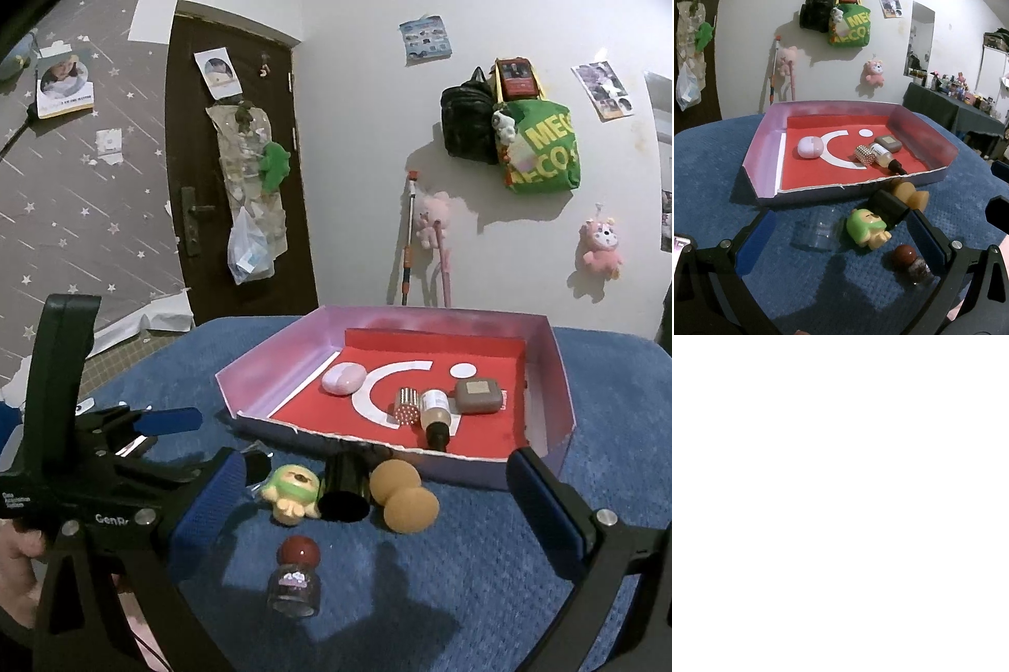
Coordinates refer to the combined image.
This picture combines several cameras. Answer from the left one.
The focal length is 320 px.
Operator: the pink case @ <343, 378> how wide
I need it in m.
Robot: It's about 0.050 meters across.
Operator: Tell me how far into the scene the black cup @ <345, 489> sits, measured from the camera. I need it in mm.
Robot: 195 millimeters.
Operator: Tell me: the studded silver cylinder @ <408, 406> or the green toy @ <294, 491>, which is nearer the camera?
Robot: The closer one is the green toy.
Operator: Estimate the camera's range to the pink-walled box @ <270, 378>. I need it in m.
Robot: The pink-walled box @ <270, 378> sits about 0.371 meters away.
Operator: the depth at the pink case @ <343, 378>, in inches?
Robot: Around 14.0 inches.
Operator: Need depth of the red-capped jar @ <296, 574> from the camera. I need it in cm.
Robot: Roughly 14.7 centimeters from the viewpoint.
